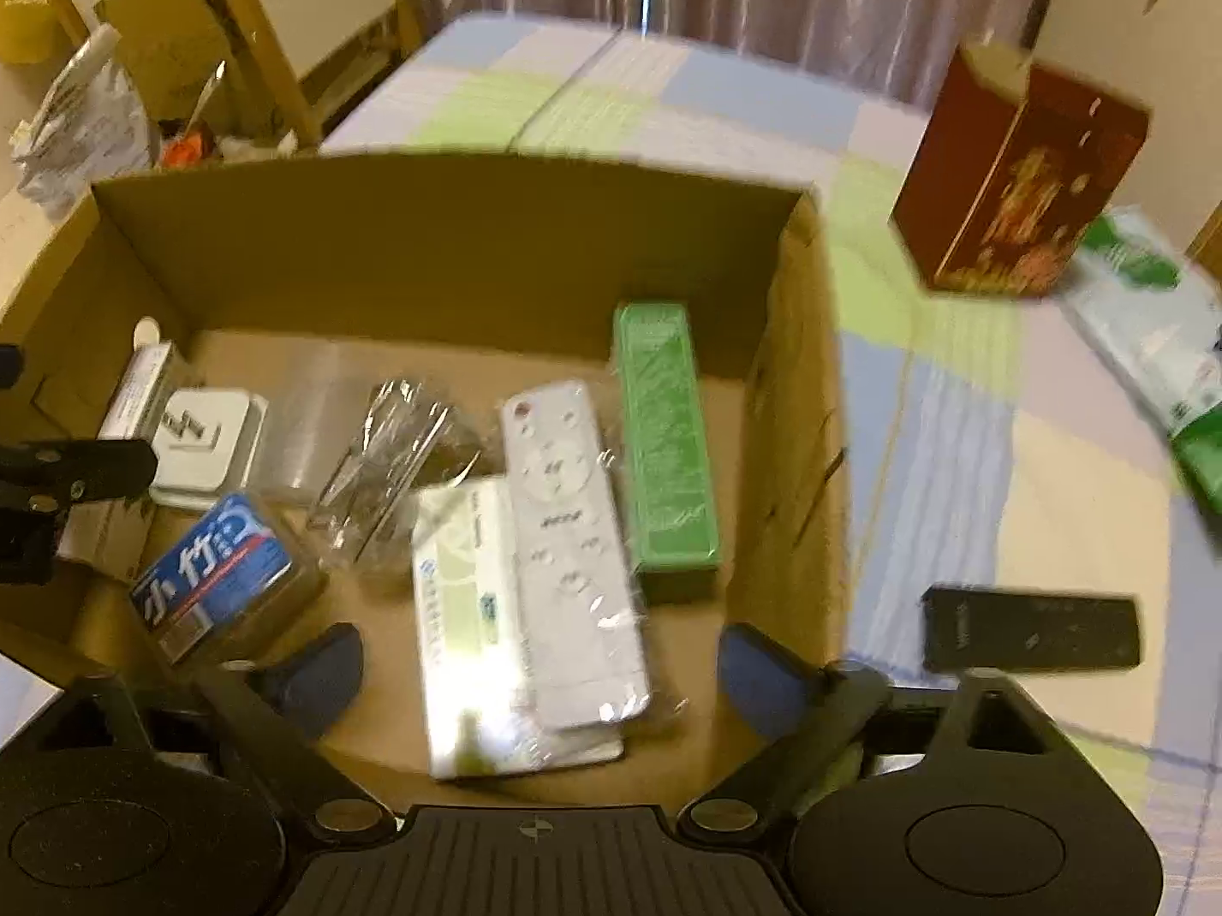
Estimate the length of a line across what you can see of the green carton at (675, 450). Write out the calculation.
Physical span ~ 3.2 cm
Opposite edges: (623, 457), (707, 447)
Span in pixels = sqrt((707 - 623)**2 + (457 - 447)**2) = 85 px
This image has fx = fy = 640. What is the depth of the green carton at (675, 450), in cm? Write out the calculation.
Distance = focal length * physical span / span in pixels = 640 * 3.2 / 85 = 24.1 cm
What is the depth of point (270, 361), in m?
0.332
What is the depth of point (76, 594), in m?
0.268
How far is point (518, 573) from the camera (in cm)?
24.7
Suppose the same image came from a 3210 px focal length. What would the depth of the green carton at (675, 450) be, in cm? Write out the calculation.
Distance = focal length * physical span / span in pixels = 3210 * 3.2 / 85 = 120.8 cm
